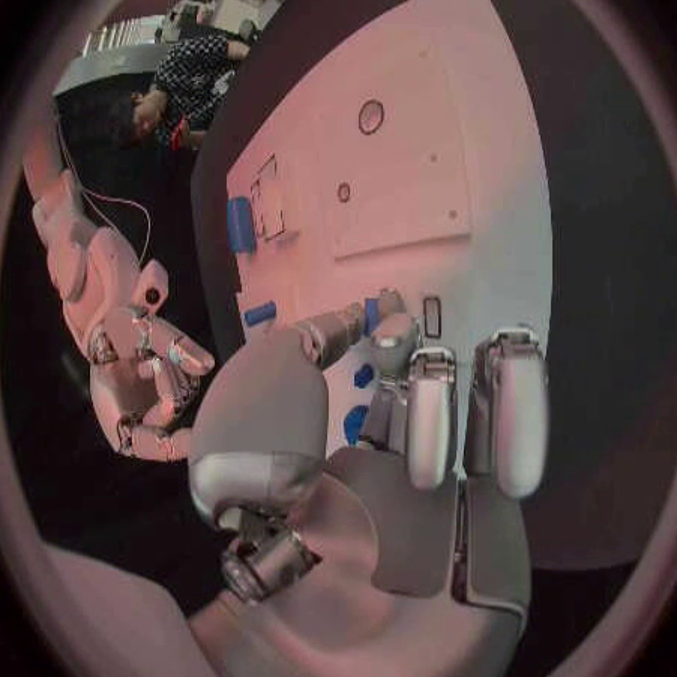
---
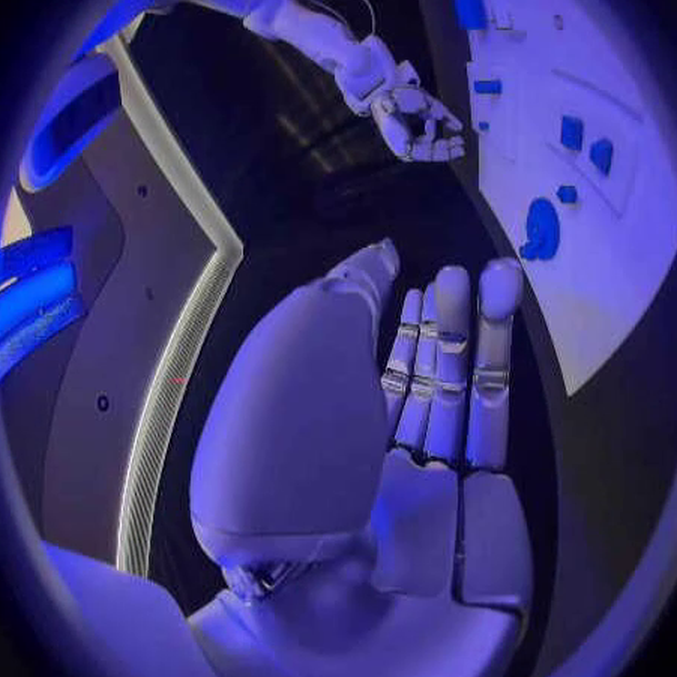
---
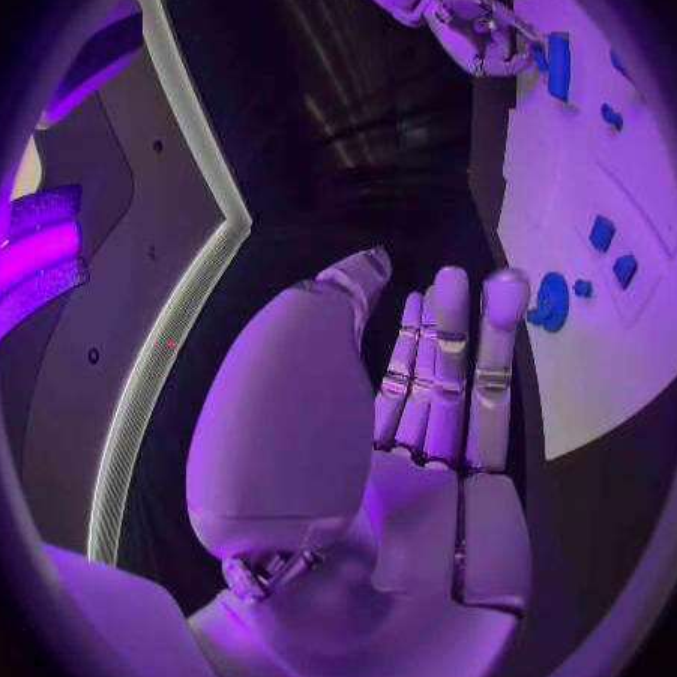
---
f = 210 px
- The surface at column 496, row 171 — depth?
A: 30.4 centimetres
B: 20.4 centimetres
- A
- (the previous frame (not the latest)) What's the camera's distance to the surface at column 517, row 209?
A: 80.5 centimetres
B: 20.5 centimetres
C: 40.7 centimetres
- B
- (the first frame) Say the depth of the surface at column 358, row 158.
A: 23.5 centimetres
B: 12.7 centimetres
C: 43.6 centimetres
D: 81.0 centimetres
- B
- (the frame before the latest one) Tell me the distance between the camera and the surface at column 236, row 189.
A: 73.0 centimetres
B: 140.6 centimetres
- B
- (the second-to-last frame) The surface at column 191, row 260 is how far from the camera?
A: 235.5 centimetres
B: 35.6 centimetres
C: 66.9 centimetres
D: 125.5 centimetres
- D
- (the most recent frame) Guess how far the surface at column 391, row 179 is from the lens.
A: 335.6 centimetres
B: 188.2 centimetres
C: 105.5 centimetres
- C
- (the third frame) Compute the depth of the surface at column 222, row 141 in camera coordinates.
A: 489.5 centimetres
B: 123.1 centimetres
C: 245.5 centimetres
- B
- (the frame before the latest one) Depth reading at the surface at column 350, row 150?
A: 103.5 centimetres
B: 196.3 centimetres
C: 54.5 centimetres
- A
